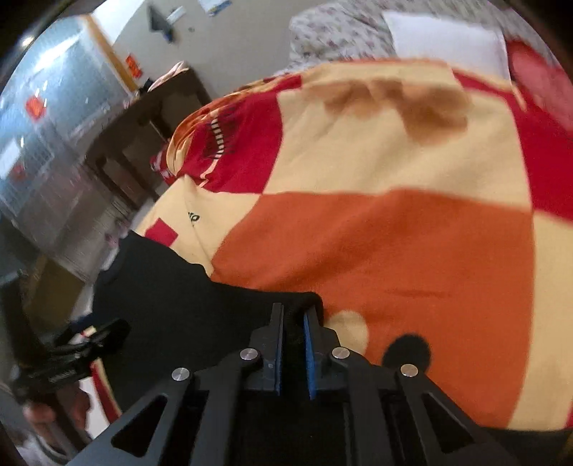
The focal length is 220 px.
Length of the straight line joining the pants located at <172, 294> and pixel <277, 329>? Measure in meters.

0.120

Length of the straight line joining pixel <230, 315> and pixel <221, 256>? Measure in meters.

0.060

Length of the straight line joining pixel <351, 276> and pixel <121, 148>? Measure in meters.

1.520

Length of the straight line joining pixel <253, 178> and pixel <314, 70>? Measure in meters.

0.241

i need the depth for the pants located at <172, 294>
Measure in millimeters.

170

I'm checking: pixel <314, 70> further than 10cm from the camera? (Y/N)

Y

